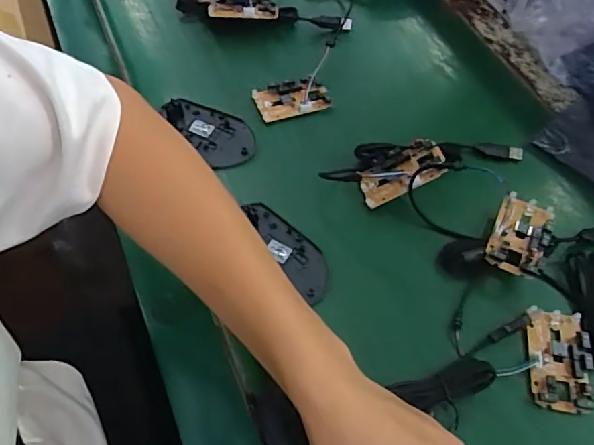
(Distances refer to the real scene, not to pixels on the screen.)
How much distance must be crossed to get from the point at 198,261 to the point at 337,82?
1.101 ft

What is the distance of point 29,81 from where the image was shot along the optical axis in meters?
0.277

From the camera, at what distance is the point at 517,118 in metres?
0.552

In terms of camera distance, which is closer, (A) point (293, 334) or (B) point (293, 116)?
(A) point (293, 334)

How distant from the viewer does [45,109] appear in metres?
0.284

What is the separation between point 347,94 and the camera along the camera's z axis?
0.571 metres

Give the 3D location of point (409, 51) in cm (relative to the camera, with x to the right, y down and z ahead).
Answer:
(13.5, -20.4, 61.4)

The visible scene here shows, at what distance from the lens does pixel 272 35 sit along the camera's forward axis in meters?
0.619

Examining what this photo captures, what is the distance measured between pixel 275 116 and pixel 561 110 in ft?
1.031

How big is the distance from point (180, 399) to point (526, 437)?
0.876 ft

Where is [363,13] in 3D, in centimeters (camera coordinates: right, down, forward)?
(8.4, -26.8, 65.7)

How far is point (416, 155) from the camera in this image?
0.482 meters

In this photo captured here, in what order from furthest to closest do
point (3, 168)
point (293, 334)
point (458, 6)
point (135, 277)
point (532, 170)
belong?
1. point (458, 6)
2. point (532, 170)
3. point (135, 277)
4. point (293, 334)
5. point (3, 168)

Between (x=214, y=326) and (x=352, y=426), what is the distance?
154 mm

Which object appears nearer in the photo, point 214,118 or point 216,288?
point 216,288

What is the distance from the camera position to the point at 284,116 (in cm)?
54.4

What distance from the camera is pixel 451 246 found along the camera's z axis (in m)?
0.461

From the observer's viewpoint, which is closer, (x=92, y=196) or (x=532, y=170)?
(x=92, y=196)

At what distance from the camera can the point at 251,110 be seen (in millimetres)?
545

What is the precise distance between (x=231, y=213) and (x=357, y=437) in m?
0.153

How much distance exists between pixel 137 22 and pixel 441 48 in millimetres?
374

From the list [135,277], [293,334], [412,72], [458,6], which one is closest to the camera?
[293,334]

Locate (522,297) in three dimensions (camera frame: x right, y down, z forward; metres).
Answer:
(0.194, 0.064, 0.442)
